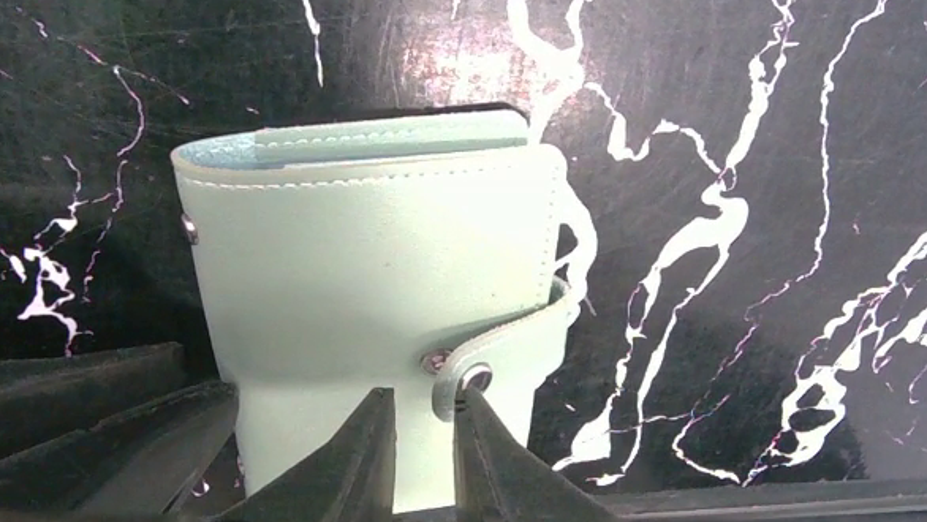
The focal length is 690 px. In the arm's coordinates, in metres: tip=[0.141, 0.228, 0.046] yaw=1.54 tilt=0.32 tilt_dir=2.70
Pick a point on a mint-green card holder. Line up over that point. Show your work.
Mint-green card holder: at (361, 260)
Going straight down, the gripper lands at: (412, 352)
Offset right in the image ≈ -0.011 m
Offset up in the image ≈ 0.028 m
Image right, in the arm's axes = (cos(yaw), sin(yaw)) = (cos(1.54), sin(1.54)) = (0.031, 1.000)
Image up, in the arm's axes = (-sin(yaw), cos(yaw)) = (-1.000, 0.031)
Move = offset right × image right + offset up × image up = -0.011 × (0.031, 1.000) + 0.028 × (-1.000, 0.031) = (-0.028, -0.010) m
Goal = tip + move = (0.141, 0.228) + (-0.028, -0.010) = (0.113, 0.218) m
Distance to move = √((-0.028)² + (-0.010)²) = 0.030 m
Lined up already (within 0.02 m)? 0.030 ≥ 0.02, so no
